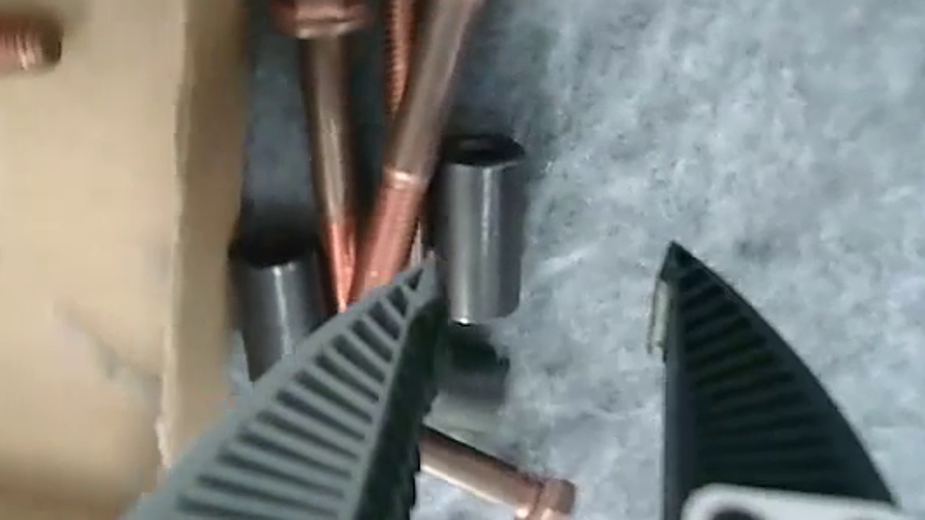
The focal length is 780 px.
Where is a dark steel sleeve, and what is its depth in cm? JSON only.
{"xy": [479, 187], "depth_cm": 14.3}
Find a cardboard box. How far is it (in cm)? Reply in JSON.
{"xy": [109, 152], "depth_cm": 15.2}
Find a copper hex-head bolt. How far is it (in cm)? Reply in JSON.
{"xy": [317, 6], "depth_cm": 13.3}
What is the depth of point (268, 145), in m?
0.154
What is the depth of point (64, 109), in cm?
14.7
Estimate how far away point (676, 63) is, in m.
0.140
